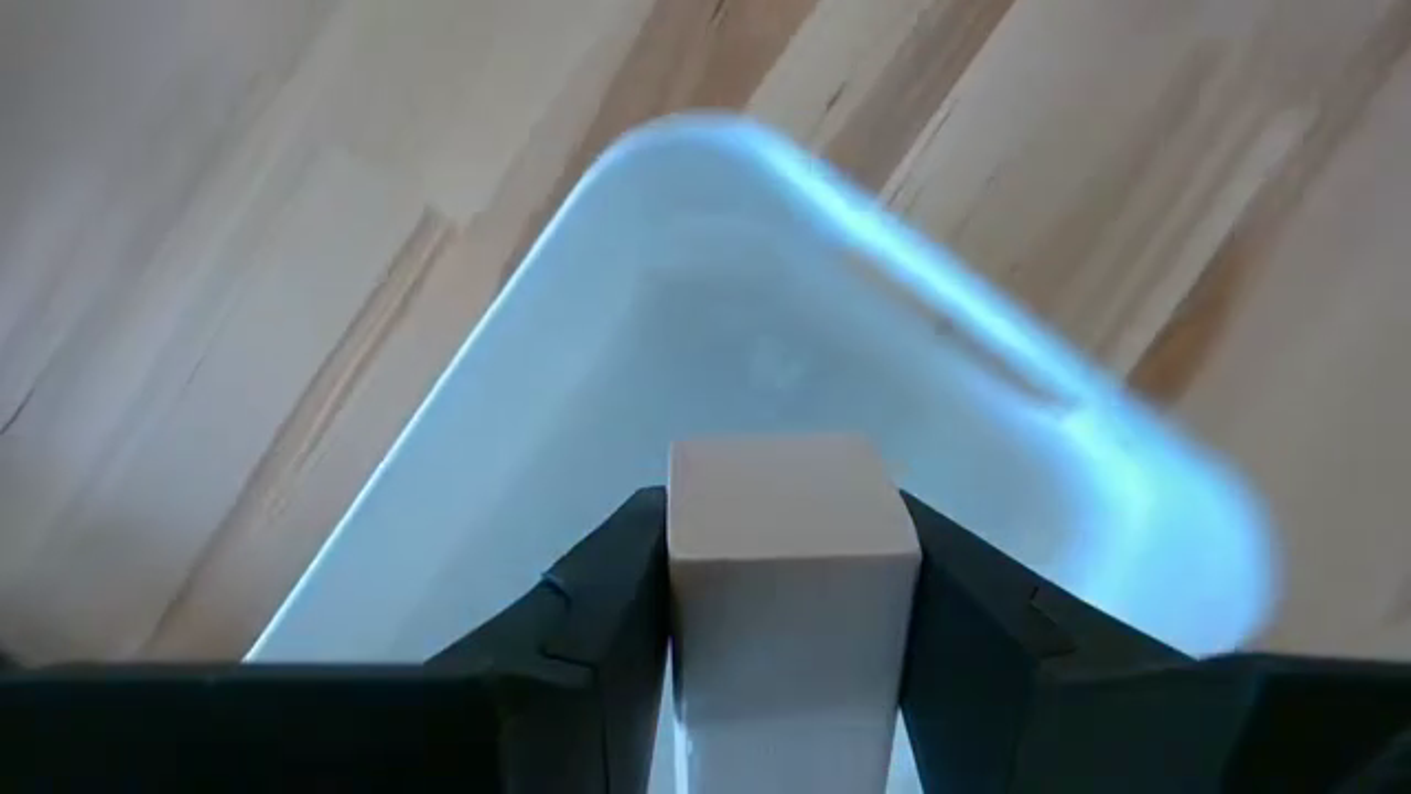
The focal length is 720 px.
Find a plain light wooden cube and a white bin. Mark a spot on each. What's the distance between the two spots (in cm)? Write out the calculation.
Plain light wooden cube: pixel (790, 532), depth ≈ 8.5 cm
White bin: pixel (728, 305), depth ≈ 19.9 cm
Offset across the image ≈ 4.3 cm
Depth offset = 19.9 - 8.5 = 11.4 cm
Distance = √(offset across the image² + depth offset²) = √(4.3² + 11.4²) = 12.2 cm
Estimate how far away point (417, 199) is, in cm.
19.6
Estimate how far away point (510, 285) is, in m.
0.20
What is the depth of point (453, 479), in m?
0.20
